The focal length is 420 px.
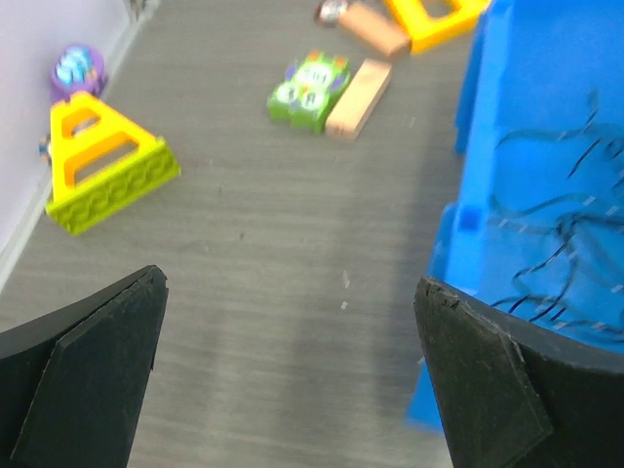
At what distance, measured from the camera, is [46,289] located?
292mm

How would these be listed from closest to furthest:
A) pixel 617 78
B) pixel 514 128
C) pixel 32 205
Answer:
pixel 617 78, pixel 514 128, pixel 32 205

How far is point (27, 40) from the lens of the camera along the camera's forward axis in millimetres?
380

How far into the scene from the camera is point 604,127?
29.7 cm

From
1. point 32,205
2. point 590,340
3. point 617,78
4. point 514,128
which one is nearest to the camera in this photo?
point 590,340

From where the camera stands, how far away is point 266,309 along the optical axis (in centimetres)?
26.7

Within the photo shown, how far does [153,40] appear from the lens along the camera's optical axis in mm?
432

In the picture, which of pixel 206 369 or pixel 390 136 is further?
pixel 390 136

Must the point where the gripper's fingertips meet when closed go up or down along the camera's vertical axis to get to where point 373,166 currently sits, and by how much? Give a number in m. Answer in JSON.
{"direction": "up", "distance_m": 0.069}

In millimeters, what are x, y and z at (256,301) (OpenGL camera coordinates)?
(-36, -44, -270)

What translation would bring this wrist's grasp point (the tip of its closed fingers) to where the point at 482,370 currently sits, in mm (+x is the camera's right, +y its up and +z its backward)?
(48, -13, 50)

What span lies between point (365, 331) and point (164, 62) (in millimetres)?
329

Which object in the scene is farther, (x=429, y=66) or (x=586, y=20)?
(x=429, y=66)

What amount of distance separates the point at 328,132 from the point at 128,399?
26.0 cm

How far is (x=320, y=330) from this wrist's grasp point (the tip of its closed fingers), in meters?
0.115

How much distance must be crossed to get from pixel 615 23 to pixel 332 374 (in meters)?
0.257

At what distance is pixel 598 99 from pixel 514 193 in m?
0.083

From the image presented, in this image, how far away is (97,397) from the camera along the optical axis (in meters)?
0.098

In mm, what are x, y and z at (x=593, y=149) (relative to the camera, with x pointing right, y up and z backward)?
(196, 59, -297)

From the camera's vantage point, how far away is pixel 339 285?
10.62 inches

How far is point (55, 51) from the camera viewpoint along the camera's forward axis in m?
0.413

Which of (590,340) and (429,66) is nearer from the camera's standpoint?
(590,340)

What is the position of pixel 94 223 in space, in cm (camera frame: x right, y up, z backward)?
(-16.7, 0.8, -31.6)

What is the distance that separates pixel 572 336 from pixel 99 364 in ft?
0.790

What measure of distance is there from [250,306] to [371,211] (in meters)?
0.106

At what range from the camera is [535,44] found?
25.8 cm

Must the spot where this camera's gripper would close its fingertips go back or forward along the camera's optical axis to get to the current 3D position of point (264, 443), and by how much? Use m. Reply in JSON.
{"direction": "forward", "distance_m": 0.078}
